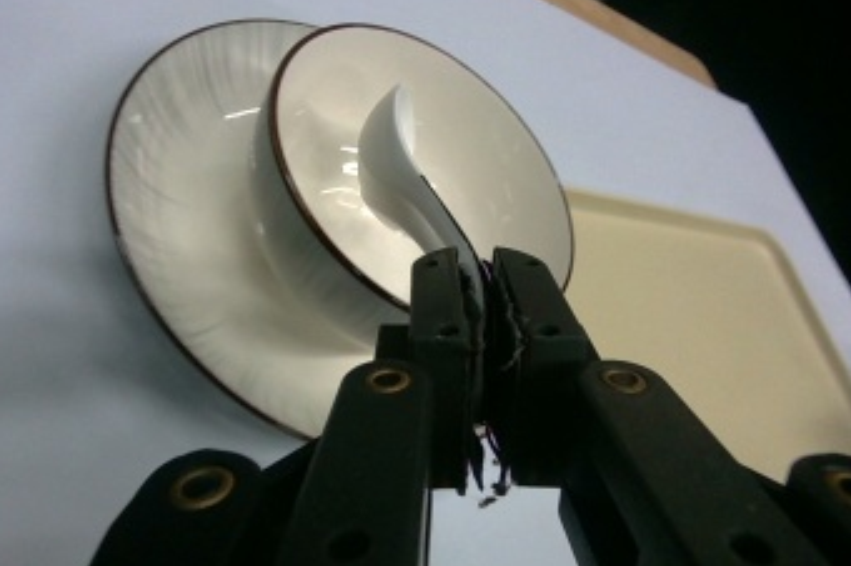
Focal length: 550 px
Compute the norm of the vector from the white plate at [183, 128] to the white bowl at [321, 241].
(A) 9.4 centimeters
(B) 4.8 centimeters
A
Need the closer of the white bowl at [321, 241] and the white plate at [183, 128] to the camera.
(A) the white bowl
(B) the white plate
A
